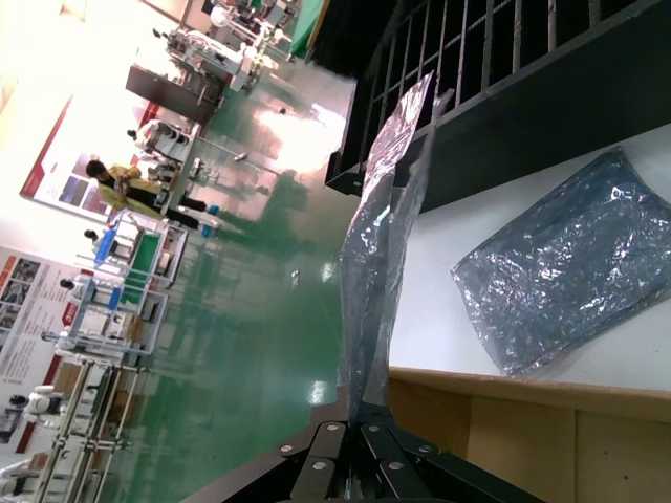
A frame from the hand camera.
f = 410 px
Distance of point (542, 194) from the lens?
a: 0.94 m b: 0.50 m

b

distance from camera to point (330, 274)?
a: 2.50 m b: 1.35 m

a

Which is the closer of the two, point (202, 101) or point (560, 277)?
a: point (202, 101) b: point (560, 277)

b

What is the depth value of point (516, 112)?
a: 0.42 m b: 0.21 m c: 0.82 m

a

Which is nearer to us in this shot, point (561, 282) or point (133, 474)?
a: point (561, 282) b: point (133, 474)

a

